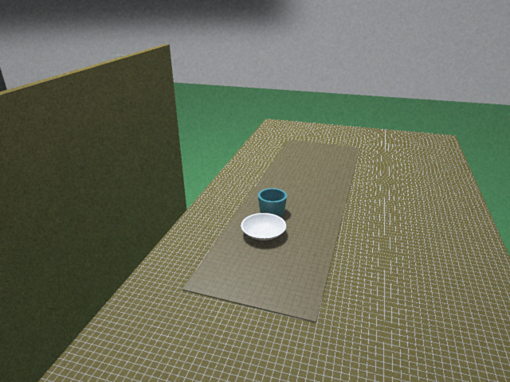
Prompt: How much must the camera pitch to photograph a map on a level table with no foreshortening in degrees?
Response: 61

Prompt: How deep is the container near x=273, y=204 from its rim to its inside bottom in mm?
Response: 29

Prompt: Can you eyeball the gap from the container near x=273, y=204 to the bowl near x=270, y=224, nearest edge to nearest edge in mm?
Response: 12

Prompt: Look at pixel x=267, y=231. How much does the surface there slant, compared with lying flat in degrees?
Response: 0

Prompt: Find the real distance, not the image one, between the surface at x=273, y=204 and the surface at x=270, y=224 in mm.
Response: 39

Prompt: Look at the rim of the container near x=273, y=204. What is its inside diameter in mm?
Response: 49

